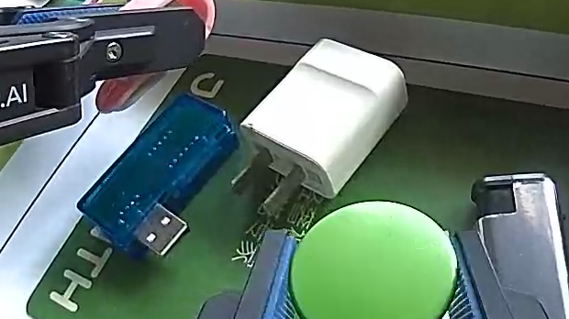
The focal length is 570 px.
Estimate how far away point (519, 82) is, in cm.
17.7
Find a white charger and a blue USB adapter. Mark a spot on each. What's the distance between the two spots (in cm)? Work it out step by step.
White charger: pixel (325, 117), depth: about 15.7 cm
Blue USB adapter: pixel (137, 204), depth: about 15.5 cm
Difference in the image plane: about 6.2 cm
Depth difference = 15.7 - 15.5 = 0.2 cm
Total distance = sqrt(difference in the image plane^2 + depth difference^2) = sqrt(6.2^2 + 0.2^2) = 6.2 cm
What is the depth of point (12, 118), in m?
0.088
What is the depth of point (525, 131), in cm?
16.6
